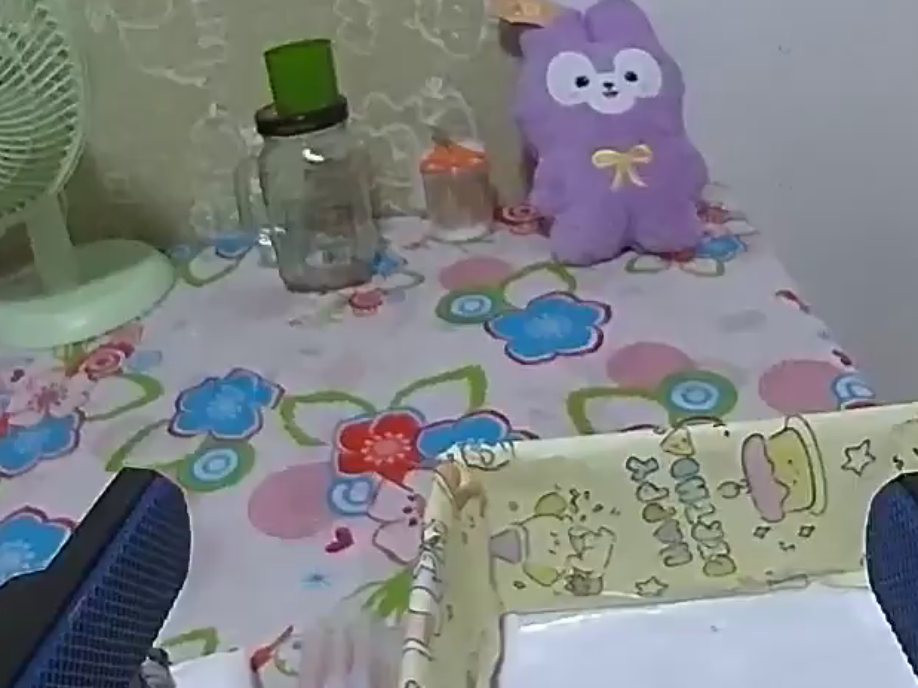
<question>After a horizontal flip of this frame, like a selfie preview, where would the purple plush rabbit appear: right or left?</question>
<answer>left</answer>
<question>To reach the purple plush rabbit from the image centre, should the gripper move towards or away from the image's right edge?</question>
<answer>towards</answer>
